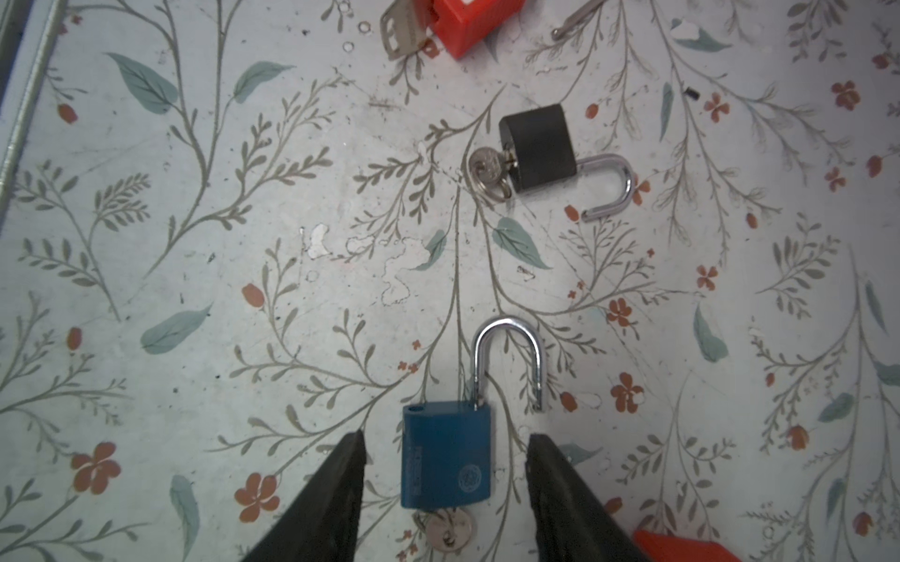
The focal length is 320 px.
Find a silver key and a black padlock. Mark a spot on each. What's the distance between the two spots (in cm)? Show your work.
Silver key: at (446, 530), depth ≈ 13.7 cm
Black padlock: at (538, 143), depth ≈ 13.9 cm
Difference in the image plane ≈ 16.4 cm
Depth difference = 13.9 - 13.7 = 0.2 cm
Total distance = √(difference in the image plane² + depth difference²) = √(16.4² + 0.2²) = 16.4 cm
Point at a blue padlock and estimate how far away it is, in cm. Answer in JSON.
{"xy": [446, 454], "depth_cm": 12.6}
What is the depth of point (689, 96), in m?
0.162
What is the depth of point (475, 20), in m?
0.134
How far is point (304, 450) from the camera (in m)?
0.134
